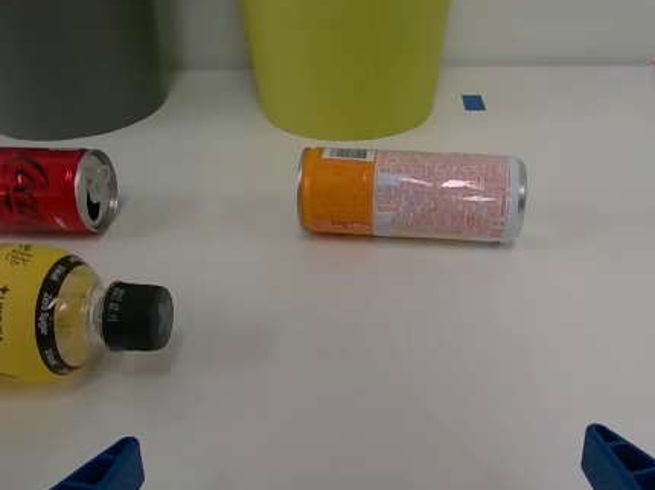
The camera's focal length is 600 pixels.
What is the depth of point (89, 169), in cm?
36.6
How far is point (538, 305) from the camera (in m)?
0.329
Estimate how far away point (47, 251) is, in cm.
27.1
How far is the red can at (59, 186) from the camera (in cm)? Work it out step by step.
Real span ≈ 5.0 cm
Endpoints: (59, 149), (59, 232)
Span in the image = 232 - 149 = 83 px
Distance = focal length * real span / span in the image = 600 * 5.0 / 83 = 36.1 cm
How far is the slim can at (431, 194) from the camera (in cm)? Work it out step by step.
Real span ≈ 13.1 cm
Endpoints: (297, 187), (524, 200)
Span in the image = sqrt((524 - 297)^2 + (200 - 187)^2) = 227 px
Distance = focal length * real span / span in the image = 600 * 13.1 / 227 = 34.6 cm
